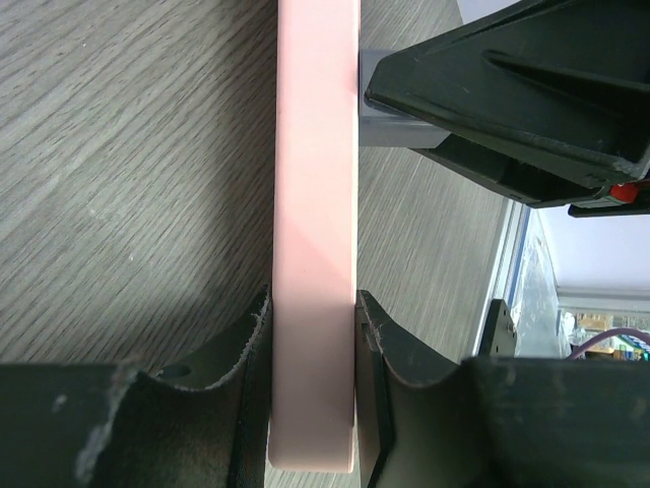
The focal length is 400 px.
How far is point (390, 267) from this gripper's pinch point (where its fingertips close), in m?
0.10

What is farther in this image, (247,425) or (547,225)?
(547,225)

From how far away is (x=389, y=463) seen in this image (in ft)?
0.24

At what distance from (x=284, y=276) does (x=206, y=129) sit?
5.9 cm

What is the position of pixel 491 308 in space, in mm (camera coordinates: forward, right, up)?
(378, 157, -59)

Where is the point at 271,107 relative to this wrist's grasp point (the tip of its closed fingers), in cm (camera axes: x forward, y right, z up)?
(1.4, -1.9, 7.5)

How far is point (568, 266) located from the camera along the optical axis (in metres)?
0.61

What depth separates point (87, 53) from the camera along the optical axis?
10.9 centimetres

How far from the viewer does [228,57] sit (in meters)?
0.15

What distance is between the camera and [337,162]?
0.426 ft

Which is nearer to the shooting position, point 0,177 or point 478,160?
point 0,177

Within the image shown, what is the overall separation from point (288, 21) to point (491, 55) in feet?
0.22

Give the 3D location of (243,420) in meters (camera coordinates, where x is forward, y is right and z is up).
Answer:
(0.070, -0.015, -0.031)

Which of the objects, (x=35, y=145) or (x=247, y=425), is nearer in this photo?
(x=247, y=425)

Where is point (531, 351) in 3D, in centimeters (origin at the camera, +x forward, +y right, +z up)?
(49.6, 25.8, -13.1)

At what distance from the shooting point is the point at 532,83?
0.396 ft

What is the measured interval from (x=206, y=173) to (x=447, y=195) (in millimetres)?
216

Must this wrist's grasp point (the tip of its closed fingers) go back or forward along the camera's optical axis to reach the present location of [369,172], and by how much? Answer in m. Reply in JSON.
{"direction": "forward", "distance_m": 0.070}

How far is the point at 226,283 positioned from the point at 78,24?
88mm

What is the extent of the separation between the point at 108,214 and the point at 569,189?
159 millimetres

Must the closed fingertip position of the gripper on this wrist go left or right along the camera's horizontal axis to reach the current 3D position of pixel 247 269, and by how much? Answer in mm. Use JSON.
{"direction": "left", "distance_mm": 27}

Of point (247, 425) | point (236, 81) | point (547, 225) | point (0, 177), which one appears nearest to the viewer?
point (247, 425)

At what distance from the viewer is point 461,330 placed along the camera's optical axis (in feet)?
1.06

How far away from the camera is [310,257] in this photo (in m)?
0.13

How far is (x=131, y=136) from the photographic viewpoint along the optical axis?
11.8 cm

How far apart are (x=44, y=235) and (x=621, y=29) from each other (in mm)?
172

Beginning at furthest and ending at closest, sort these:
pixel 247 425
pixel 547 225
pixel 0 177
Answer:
pixel 547 225 > pixel 0 177 > pixel 247 425
